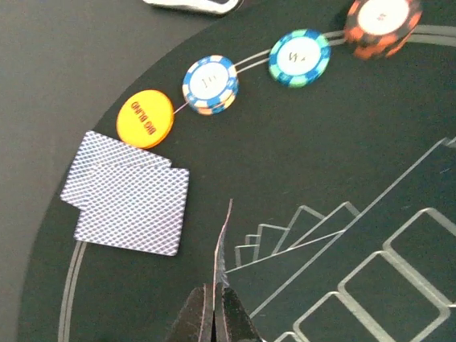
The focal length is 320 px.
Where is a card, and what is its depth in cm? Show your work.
Position in the image: (133, 211)
Opposite edges: (125, 248), (138, 167)
Size in the image = √((138 − 125)² + (248 − 167)²) = 82 px
True size ≈ 6.0 cm
Depth = focal length × true size ÷ size in the image = 320 × 6.0 ÷ 82 = 23.4 cm
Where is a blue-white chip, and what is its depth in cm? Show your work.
Position in the image: (300, 55)
Opposite edges: (277, 80), (322, 35)
Size in the image = √((322 − 277)² + (80 − 35)²) = 64 px
True size ≈ 4.2 cm
Depth = focal length × true size ÷ size in the image = 320 × 4.2 ÷ 64 = 21.0 cm
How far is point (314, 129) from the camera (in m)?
0.209
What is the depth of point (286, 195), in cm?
20.5
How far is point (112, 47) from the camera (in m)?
0.282
